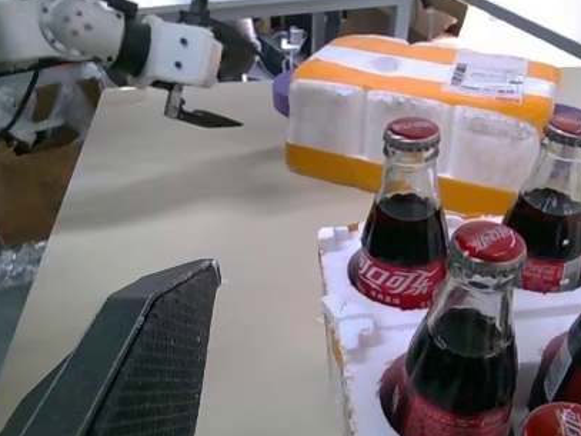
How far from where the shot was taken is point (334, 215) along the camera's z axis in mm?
551

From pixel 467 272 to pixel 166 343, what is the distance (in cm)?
14.1

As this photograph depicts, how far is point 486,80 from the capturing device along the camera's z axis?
0.541 metres

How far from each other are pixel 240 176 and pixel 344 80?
0.490 feet

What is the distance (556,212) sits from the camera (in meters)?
0.291

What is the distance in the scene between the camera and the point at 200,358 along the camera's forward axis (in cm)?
9.0

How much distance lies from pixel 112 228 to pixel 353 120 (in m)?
0.247

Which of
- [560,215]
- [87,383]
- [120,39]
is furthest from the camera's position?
[120,39]

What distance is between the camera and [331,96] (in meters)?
0.541

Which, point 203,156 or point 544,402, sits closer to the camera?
point 544,402

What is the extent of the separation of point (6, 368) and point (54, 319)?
0.164ft

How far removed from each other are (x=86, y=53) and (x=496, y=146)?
360mm

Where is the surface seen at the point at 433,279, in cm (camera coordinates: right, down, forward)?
(7.7, 3.3, 29.9)

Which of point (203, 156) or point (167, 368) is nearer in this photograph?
point (167, 368)

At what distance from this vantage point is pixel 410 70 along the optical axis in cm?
56.5

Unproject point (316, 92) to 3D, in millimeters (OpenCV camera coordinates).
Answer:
(25, -120, 544)

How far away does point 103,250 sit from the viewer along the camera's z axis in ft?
1.642

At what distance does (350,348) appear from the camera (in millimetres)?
265

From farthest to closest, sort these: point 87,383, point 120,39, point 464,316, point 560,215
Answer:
point 120,39 > point 560,215 > point 464,316 > point 87,383

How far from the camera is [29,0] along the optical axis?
46.1cm

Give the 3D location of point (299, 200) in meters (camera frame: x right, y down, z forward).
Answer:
(0.010, -0.017, 0.568)

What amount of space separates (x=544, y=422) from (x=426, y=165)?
16.2 cm

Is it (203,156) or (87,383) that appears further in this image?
(203,156)
